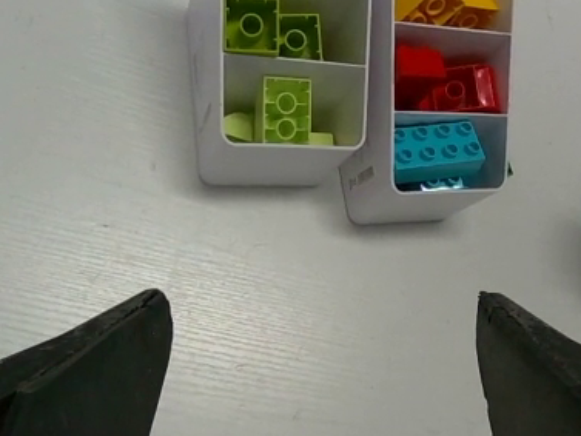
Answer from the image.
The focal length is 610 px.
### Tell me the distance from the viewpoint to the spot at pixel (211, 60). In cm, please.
About 37.5 cm.

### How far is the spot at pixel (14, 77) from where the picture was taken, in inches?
16.0 in or so.

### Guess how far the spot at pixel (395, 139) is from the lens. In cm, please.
Close to 38.8 cm.

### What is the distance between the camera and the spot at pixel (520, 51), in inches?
Close to 22.4 in.

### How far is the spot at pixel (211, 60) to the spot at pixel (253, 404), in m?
About 0.216 m apart.

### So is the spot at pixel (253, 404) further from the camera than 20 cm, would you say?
yes

